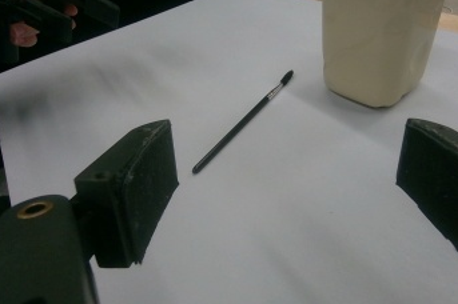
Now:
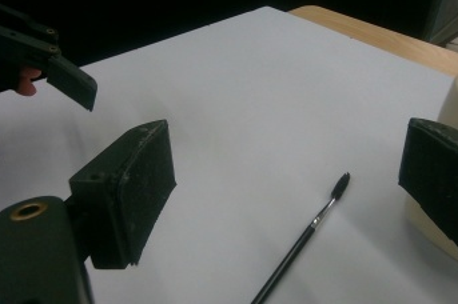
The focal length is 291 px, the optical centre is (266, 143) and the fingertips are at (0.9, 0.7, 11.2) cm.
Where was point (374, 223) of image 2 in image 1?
[310, 94]
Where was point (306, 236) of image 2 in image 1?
[263, 103]
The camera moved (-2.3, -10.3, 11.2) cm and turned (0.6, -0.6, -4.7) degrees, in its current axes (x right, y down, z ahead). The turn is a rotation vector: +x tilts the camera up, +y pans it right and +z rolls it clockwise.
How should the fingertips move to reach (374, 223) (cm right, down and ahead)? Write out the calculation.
Match in image 1: (310, 94)
Lens distortion: small
Without the rotation = (310, 94) rotated by (-0.6, 0.6, 4.7) degrees = (317, 101)
Shift in y = 101 - 223 = -122 px
Pixels from centre = 101 - 143 = -42 px
Depth = (focal length × move down - pixels from centre × move ahead) / shift = (291 × (-10.3) - (-42) × 11.2) / (-122) = (-2997.3 - (-470.4)) / (-122) = -2526.9 / (-122) = 20.7 cm
Right of the camera = (x - centre x) × depth / focal length = (374 - 266) × 20.7 / 291 = 7.7 cm
Down from the camera = (y - centre y) × depth / focal length = (223 - 143) × 20.7 / 291 = 5.7 cm
From the fingertips = (right, down, depth) - fingertips = (7.7, 5.7, 20.7) - (0.9, 0.7, 11.2) = (6.8, 5.0, 9.5) cm
Between the fingers? no
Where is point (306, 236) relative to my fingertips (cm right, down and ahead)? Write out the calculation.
Match in image 1: (263, 103)
Lens distortion: small
Without the rotation = (263, 103) rotated by (-0.6, 0.6, 4.7) degrees = (269, 106)
Shift in y = 106 - 236 = -130 px
Pixels from centre = 106 - 143 = -37 px
Depth = (focal length × move down - pixels from centre × move ahead) / shift = (291 × (-10.3) - (-37) × 11.2) / (-130) = (-2997.3 - (-414.4)) / (-130) = -2582.9 / (-130) = 19.9 cm
Right of the camera = (x - centre x) × depth / focal length = (306 - 266) × 19.9 / 291 = 2.7 cm
Down from the camera = (y - centre y) × depth / focal length = (236 - 143) × 19.9 / 291 = 6.4 cm
From the fingertips = (right, down, depth) - fingertips = (2.7, 6.4, 19.9) - (0.9, 0.7, 11.2) = (1.8, 5.7, 8.7) cm
Between the fingers? no
